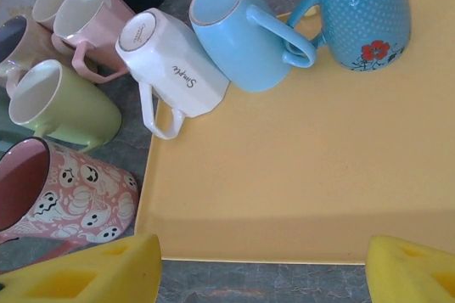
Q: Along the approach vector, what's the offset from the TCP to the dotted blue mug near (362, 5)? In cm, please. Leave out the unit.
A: 20.7
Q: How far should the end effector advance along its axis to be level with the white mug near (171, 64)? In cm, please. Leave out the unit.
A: 24.4
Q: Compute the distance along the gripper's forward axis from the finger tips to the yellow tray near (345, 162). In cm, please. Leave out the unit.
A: 18.7
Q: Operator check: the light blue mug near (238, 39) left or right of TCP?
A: left
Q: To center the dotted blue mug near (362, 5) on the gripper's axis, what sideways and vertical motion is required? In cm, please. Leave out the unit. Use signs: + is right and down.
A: [7.7, -4.4]
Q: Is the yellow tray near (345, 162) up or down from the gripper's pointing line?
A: down
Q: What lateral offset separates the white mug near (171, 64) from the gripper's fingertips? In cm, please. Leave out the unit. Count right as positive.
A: -8.9
